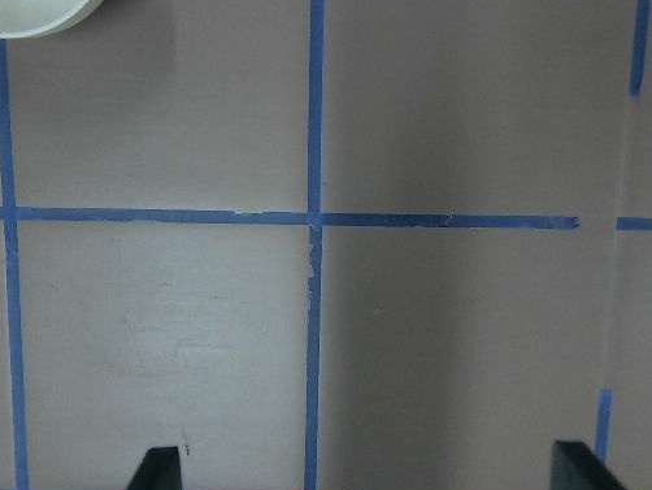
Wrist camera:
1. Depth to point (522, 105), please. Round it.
18 inches
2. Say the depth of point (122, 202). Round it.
18 inches
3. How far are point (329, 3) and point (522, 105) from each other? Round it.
7 inches
